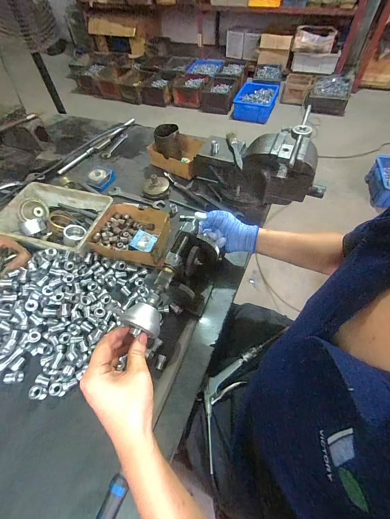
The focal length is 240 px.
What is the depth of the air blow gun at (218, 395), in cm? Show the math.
Opposite edges: (261, 345), (211, 475)
True size ≈ 29.9 cm
Size in pixels = √((261 - 211)² + (475 - 345)²) = 139 px
Distance = focal length · true size / size in pixels = 240 · 29.9 / 139 = 51.6 cm
